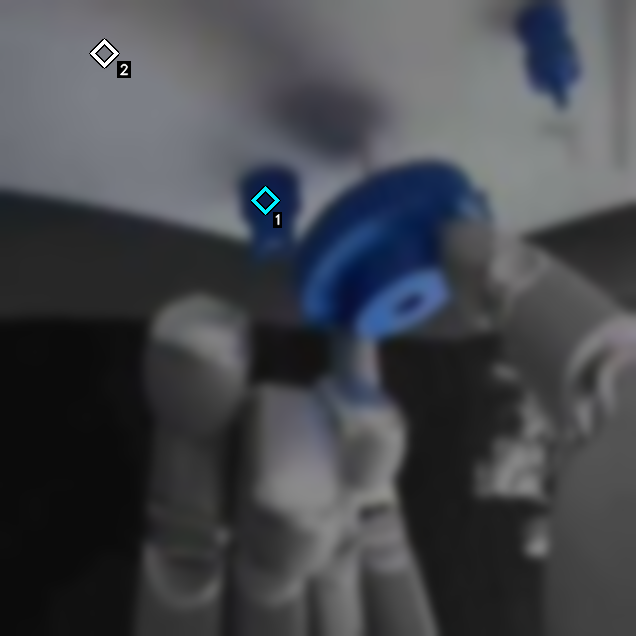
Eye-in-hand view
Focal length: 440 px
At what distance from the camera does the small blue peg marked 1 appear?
About 15.2 centimeters
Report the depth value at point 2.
About 9.5 centimeters
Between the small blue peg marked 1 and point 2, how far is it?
About 6.9 centimeters
